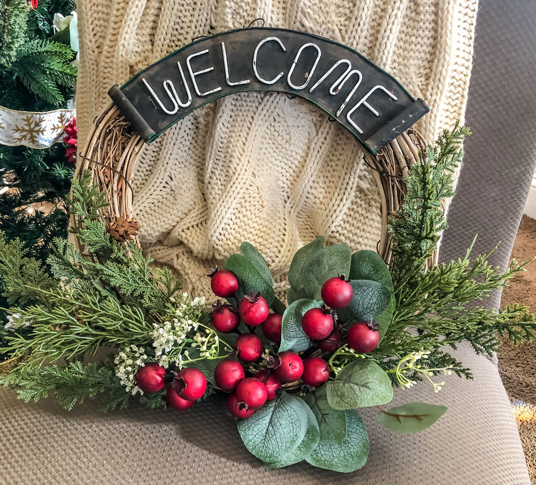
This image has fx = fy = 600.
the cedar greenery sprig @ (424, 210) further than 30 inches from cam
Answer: no
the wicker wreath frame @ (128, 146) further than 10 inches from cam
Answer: yes
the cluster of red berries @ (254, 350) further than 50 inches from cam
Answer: no
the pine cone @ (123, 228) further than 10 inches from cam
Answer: yes
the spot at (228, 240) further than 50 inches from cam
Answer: no
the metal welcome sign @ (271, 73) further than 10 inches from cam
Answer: yes
